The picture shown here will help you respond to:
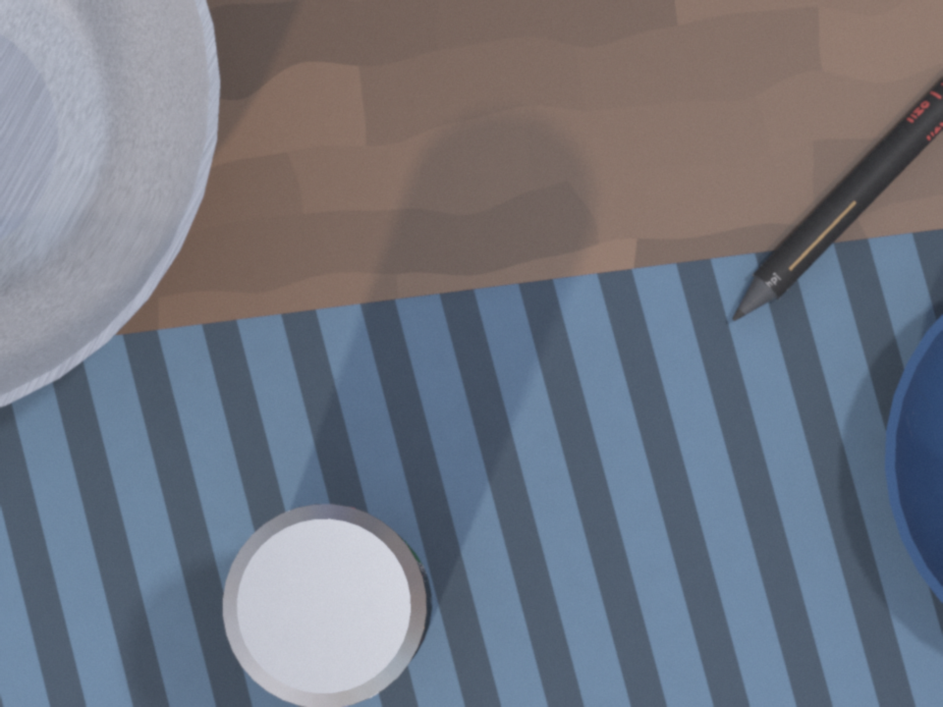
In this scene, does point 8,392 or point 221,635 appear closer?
point 8,392

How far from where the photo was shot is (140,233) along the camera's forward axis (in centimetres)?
78.1

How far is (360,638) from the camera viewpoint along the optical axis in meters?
0.667

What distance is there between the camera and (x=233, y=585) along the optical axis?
0.670 metres

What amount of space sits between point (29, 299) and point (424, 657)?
6.48 inches

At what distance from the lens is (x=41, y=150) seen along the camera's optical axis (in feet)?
2.655

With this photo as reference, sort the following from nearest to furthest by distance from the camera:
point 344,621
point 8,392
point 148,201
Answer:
1. point 344,621
2. point 8,392
3. point 148,201

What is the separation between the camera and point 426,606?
26.72 inches

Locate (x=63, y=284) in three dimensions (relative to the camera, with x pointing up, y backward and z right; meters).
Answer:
(0.021, -0.793, -0.125)

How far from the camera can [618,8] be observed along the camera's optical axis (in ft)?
2.685

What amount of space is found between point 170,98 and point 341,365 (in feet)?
0.324

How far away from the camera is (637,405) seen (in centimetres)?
80.7

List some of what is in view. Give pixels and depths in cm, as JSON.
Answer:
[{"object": "can", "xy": [326, 606], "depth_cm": 66.8}]

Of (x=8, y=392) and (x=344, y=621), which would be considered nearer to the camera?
(x=344, y=621)

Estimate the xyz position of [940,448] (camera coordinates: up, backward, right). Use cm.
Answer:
(-2.9, -79.7, 14.5)

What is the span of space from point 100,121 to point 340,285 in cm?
9.1

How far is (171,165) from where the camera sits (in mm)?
779

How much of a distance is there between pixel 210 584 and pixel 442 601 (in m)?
0.072
